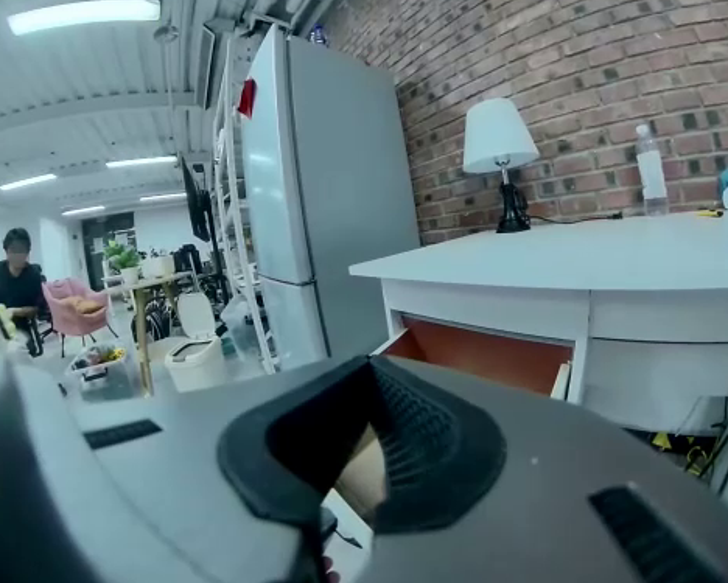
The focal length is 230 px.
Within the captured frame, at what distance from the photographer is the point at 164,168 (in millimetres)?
3468

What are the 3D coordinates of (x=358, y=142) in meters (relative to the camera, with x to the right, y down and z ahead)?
(-0.022, -0.508, 0.699)

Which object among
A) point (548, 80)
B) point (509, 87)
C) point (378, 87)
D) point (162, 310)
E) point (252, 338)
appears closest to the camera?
point (548, 80)

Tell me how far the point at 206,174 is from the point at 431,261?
116.57 inches

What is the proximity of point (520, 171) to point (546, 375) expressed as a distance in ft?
2.116

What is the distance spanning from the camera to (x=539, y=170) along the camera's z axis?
54.6 centimetres

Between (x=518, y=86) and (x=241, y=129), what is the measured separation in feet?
3.686

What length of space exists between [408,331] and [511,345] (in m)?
0.206

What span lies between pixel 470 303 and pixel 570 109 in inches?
26.79

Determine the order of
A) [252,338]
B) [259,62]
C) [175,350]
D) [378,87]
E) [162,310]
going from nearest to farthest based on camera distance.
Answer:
[259,62]
[378,87]
[175,350]
[252,338]
[162,310]

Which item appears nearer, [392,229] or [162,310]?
[392,229]

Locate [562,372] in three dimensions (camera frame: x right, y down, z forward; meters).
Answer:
(0.224, 0.104, 0.224)

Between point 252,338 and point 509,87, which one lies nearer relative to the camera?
point 509,87

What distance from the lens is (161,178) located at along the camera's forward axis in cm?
371.7

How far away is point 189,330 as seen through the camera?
1.116 meters

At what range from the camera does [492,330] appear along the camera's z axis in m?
0.299

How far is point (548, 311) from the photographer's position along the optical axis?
0.225 metres

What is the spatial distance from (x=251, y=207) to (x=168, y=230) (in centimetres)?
545.3

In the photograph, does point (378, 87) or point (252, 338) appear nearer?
point (378, 87)

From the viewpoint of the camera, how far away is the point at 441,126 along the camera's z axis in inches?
29.25

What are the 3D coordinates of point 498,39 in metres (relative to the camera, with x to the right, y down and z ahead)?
(0.459, -0.814, 0.431)

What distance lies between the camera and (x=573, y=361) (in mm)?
211

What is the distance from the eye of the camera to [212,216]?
2.298 m
